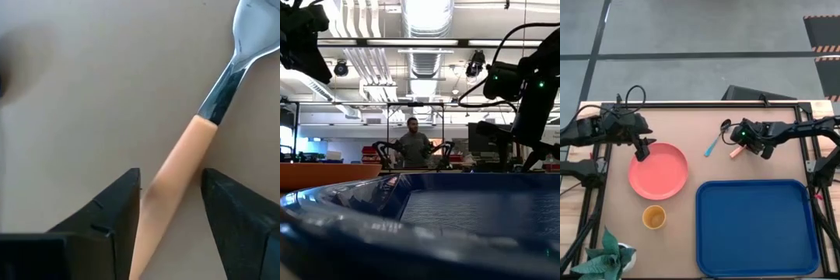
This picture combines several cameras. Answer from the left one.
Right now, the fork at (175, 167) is 1 centimetre from the gripper tips.
